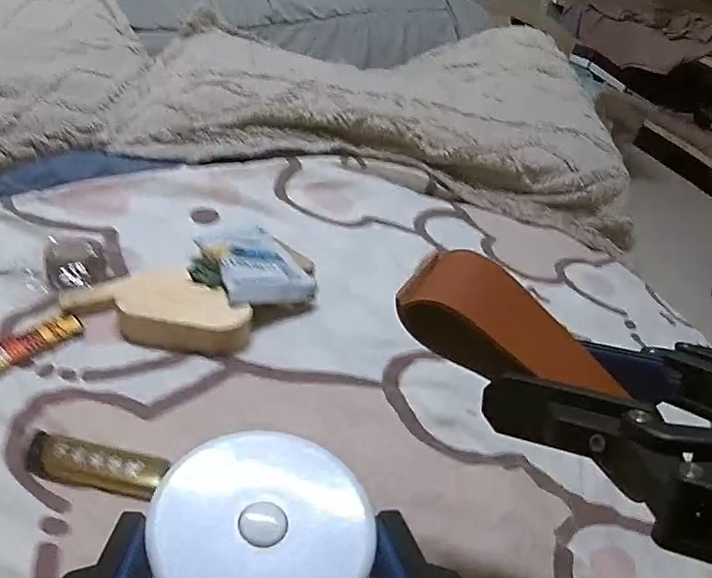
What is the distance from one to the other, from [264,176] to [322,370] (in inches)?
9.94

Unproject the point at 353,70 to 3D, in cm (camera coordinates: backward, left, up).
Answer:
(-74.4, -0.8, 33.5)

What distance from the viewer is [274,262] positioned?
0.380 m

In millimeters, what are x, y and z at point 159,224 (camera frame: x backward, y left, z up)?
(-432, 169, 61)

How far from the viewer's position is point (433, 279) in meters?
0.169

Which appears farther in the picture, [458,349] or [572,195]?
[572,195]

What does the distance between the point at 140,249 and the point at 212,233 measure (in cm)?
6.3

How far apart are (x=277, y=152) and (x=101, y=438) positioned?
389mm

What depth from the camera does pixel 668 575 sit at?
0.792 feet

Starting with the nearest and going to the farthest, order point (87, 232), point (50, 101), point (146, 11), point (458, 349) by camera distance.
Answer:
point (458, 349), point (87, 232), point (50, 101), point (146, 11)

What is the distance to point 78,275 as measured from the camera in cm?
33.5

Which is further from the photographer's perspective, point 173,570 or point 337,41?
point 337,41

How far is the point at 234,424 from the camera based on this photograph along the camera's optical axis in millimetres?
276

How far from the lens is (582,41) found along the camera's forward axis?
1.400m

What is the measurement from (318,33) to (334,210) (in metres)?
0.552

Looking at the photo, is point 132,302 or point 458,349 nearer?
point 458,349

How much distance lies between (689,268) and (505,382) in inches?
28.76

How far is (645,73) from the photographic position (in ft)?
4.076

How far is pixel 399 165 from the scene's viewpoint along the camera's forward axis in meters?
0.572

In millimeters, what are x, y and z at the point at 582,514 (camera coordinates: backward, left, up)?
(-269, -142, -125)

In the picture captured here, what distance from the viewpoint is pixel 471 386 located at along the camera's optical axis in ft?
1.123

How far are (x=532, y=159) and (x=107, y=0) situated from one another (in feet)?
2.143

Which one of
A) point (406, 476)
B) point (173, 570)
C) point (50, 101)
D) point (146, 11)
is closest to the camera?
point (173, 570)
